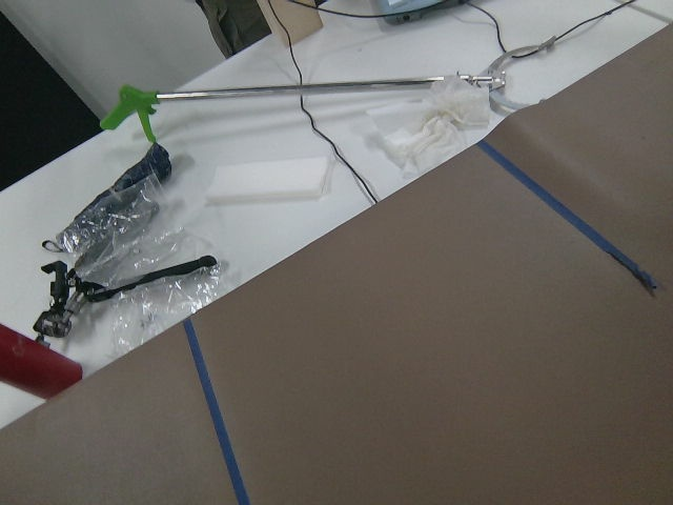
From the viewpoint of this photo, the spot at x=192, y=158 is 91.3cm away.
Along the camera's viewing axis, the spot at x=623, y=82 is 55.0cm out.
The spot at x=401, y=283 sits 50.0cm from the camera.
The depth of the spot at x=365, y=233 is 55.1cm.
